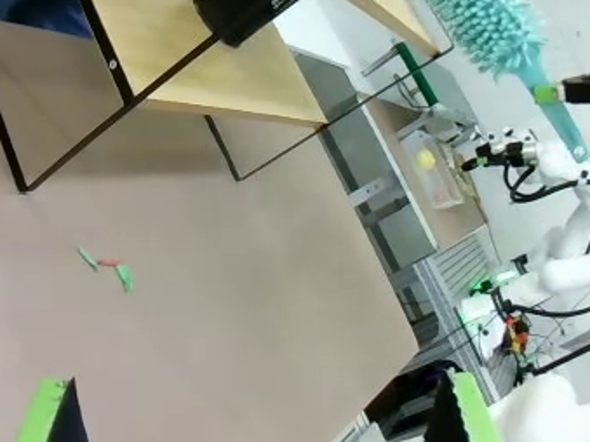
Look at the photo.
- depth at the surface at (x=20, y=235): 52.6 centimeters.
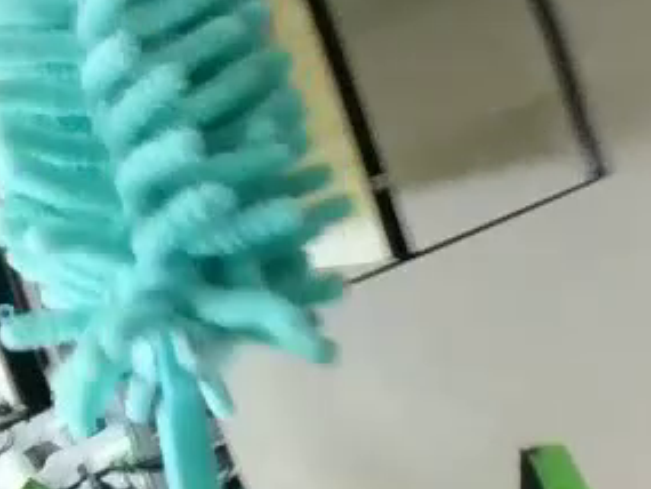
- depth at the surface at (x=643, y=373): 48.4 centimeters.
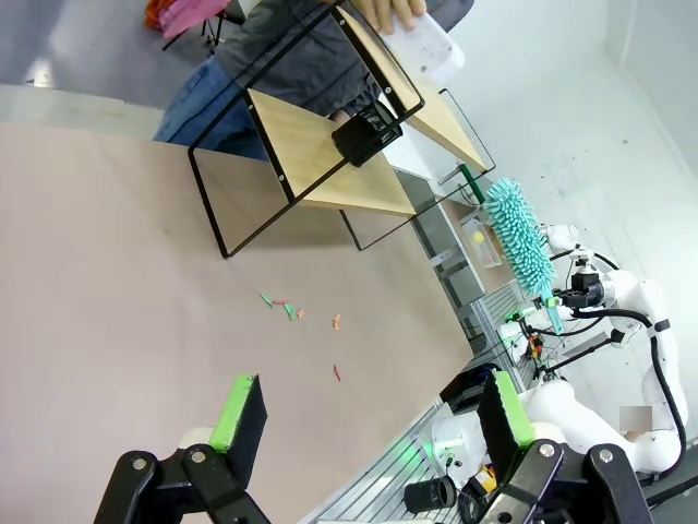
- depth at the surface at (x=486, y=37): 245.3 centimeters.
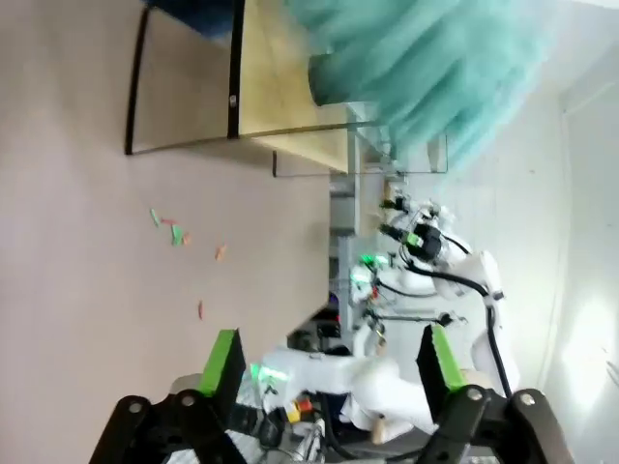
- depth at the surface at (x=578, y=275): 262.4 centimeters.
